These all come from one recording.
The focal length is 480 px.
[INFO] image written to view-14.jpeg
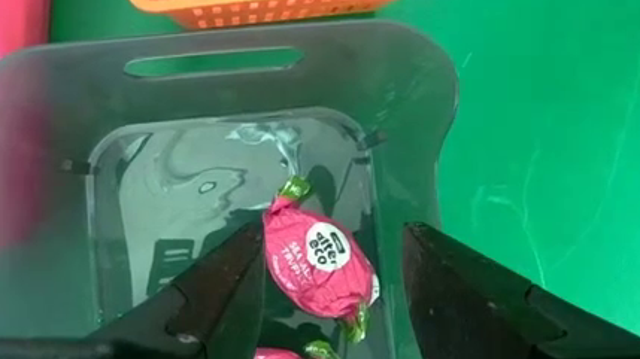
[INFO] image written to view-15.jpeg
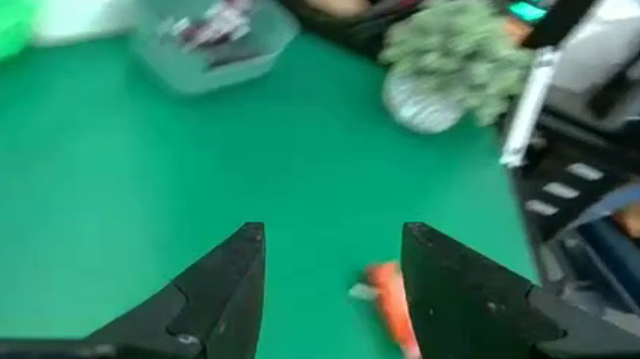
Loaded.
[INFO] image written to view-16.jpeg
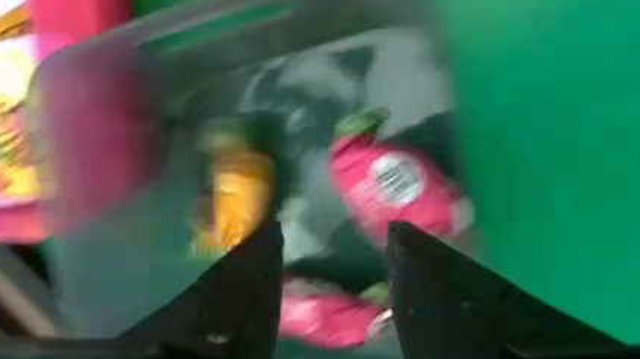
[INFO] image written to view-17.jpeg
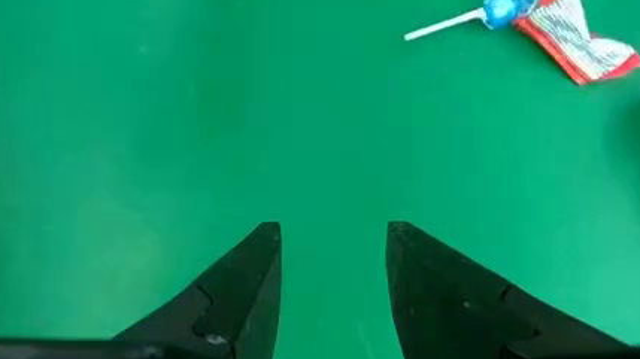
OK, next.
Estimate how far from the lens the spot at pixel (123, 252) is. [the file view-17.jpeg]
24.3 centimetres
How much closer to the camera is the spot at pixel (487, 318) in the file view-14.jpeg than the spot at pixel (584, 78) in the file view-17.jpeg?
24.2 centimetres
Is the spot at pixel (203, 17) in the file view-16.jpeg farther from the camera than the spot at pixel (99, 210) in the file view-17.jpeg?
no
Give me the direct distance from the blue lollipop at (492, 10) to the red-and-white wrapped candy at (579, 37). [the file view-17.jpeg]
5.1 centimetres
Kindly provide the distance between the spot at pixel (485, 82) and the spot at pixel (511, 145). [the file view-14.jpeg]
3.1 centimetres
